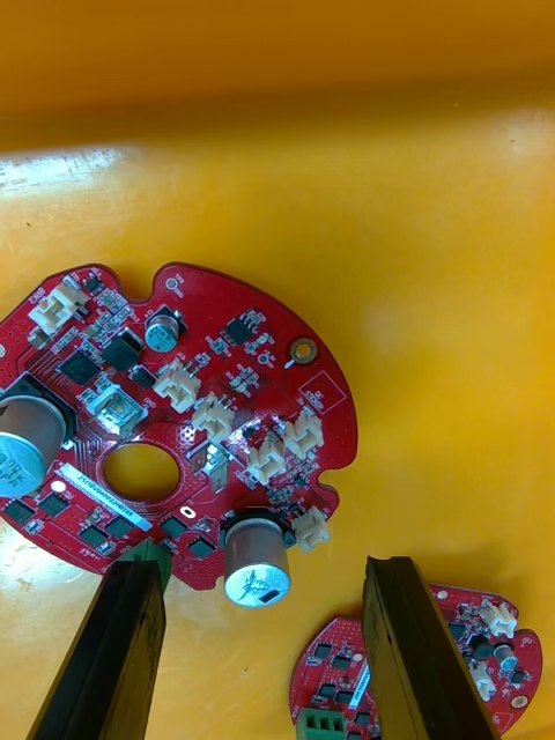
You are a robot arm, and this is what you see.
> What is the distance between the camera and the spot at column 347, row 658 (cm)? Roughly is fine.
The spot at column 347, row 658 sits about 16 cm away.
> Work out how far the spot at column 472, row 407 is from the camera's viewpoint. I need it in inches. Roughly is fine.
Around 5 in.
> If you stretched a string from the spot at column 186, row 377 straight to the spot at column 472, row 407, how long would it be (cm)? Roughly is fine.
approx 9 cm
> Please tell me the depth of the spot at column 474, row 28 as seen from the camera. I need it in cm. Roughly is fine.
Around 10 cm.
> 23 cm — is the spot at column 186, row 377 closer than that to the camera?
yep
